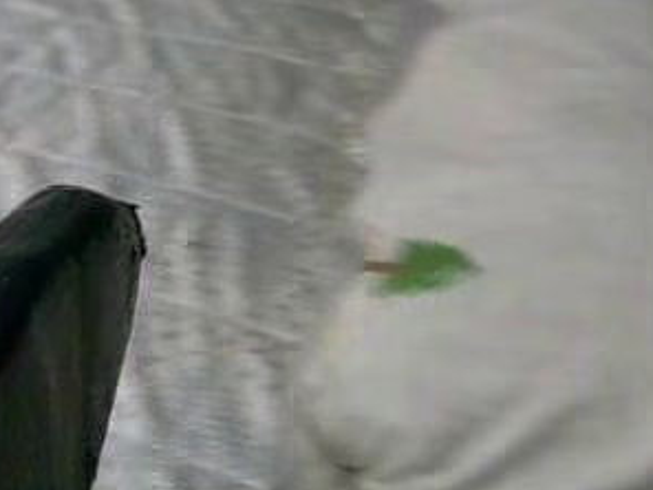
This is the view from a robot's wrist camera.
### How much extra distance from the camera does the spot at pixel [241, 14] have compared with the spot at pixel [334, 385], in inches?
~17 inches

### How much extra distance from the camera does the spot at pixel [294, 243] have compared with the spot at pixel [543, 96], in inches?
~6 inches

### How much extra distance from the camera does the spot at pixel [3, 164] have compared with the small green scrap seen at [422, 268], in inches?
~12 inches

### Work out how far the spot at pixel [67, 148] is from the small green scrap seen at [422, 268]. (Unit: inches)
~16 inches

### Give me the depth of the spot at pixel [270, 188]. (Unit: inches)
~26 inches

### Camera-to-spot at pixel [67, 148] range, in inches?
~29 inches

